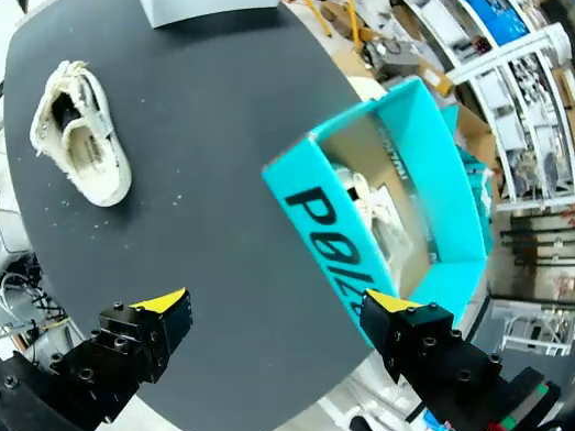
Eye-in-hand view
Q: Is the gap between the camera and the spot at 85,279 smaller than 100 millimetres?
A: no
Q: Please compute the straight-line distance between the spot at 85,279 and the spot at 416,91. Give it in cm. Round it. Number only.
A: 61
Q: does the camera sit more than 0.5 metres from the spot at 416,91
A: no
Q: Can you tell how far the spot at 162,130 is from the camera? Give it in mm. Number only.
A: 289
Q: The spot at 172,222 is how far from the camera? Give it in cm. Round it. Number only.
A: 29
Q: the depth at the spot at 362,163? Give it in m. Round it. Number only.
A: 0.42
